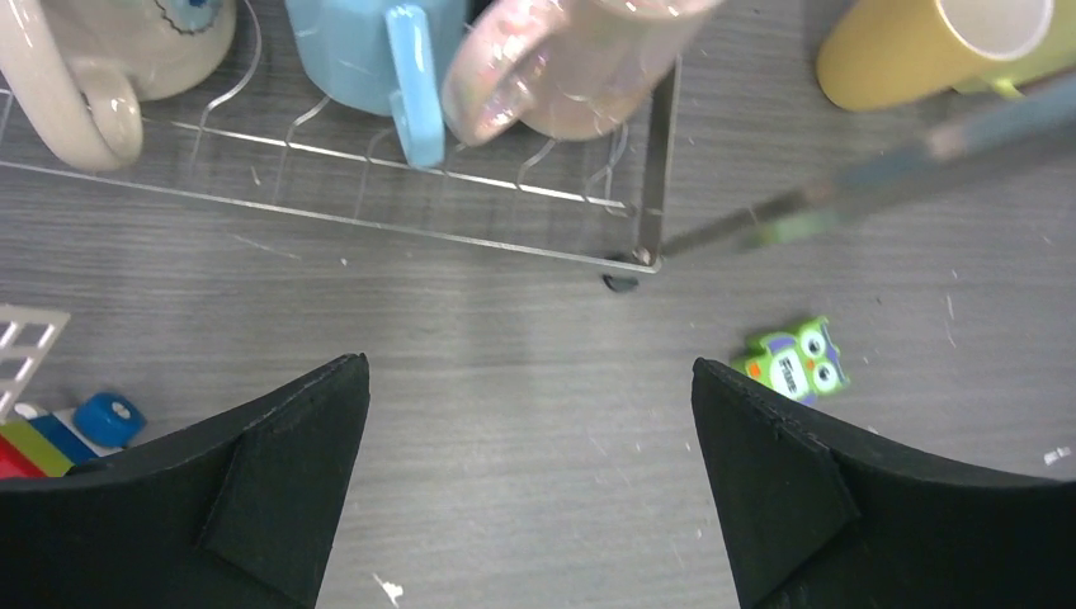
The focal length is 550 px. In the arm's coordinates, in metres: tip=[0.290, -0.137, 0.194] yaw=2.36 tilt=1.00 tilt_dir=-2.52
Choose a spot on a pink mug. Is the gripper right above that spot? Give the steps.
Pink mug: pixel (562, 62)
Going straight down, the gripper lands at: (458, 370)
Offset right in the picture ≈ 0.027 m
Offset up in the picture ≈ 0.125 m
Picture right, in the arm's axes = (cos(yaw), sin(yaw)) = (cos(2.36), sin(2.36)) = (-0.710, 0.704)
Picture up, in the arm's axes = (-sin(yaw), cos(yaw)) = (-0.704, -0.710)
Move = offset right * picture right + offset up * picture up = 0.027 * (-0.710, 0.704) + 0.125 * (-0.704, -0.710) = (-0.107, -0.070) m
New position = tip + move = (0.290, -0.137) + (-0.107, -0.070) = (0.183, -0.207) m
Length of the move = sqrt((-0.107)^2 + (-0.070)^2) = 0.128 m
Lined up (within 0.02 m)? 0.128 >= 0.02, so no
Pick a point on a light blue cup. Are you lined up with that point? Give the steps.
Light blue cup: pixel (378, 45)
Going straight down, the gripper lands at: (458, 370)
Offset right in the picture ≈ -0.045 m
Offset up in the picture ≈ 0.127 m
Picture right, in the arm's axes = (cos(yaw), sin(yaw)) = (cos(2.36), sin(2.36)) = (-0.710, 0.704)
Picture up, in the arm's axes = (-sin(yaw), cos(yaw)) = (-0.704, -0.710)
Move = offset right * picture right + offset up * picture up = -0.045 * (-0.710, 0.704) + 0.127 * (-0.704, -0.710) = (-0.057, -0.122) m
New position = tip + move = (0.290, -0.137) + (-0.057, -0.122) = (0.233, -0.259) m
Length of the move = sqrt((-0.057)^2 + (-0.122)^2) = 0.135 m
Lined up (within 0.02 m)? 0.135 >= 0.02, so no
